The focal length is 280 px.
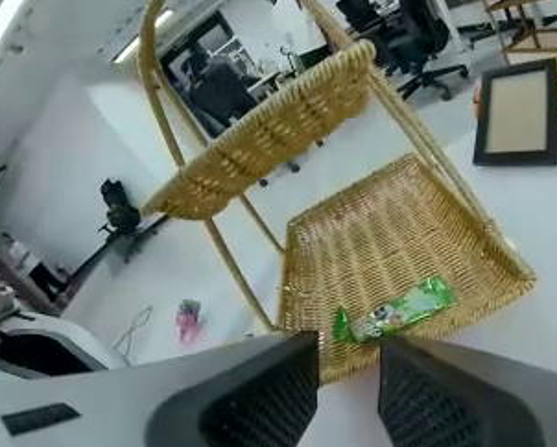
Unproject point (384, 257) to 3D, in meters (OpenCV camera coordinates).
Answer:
(0.114, 0.039, 0.290)

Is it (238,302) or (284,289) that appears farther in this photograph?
(238,302)

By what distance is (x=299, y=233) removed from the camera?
405 mm

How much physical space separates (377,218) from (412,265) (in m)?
0.100

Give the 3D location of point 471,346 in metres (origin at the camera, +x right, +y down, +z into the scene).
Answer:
(0.149, 0.104, 0.182)

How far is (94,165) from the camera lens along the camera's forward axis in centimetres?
417.0

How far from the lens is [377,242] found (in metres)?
0.313

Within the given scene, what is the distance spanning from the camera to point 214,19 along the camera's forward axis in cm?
458.9

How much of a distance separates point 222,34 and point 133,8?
1762 mm

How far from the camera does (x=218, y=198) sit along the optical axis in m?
0.181

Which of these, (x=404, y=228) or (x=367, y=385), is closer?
(x=367, y=385)

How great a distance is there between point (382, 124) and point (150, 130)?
420.7cm

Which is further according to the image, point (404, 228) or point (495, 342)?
point (404, 228)

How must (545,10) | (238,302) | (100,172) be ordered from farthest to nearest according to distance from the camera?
(100,172) → (545,10) → (238,302)

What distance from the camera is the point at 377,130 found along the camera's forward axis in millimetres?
1812

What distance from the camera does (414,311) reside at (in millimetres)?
208

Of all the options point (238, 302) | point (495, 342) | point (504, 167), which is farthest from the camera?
point (238, 302)

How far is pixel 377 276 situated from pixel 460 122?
1359 mm

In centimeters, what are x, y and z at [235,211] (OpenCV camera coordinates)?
(-37.8, -10.2, 247.5)

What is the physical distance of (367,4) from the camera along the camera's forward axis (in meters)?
2.446

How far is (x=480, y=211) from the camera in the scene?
179 mm

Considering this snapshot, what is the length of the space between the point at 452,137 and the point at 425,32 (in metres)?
0.755

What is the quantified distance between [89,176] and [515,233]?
17.168 ft
